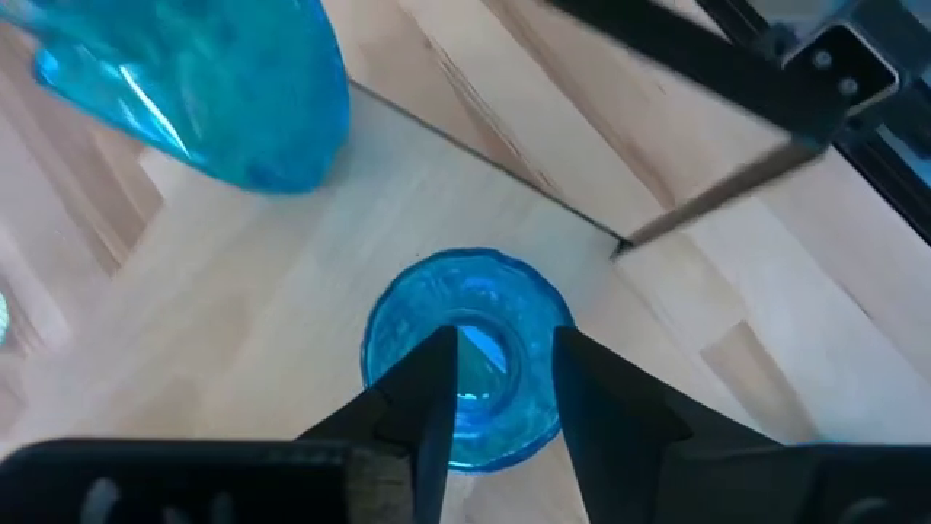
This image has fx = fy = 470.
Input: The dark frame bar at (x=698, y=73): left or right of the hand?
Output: Right.
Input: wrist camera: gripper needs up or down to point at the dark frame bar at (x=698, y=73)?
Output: Up, in its own frame.
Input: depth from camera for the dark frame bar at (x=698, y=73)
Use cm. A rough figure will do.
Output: Roughly 8 centimeters from the viewpoint.
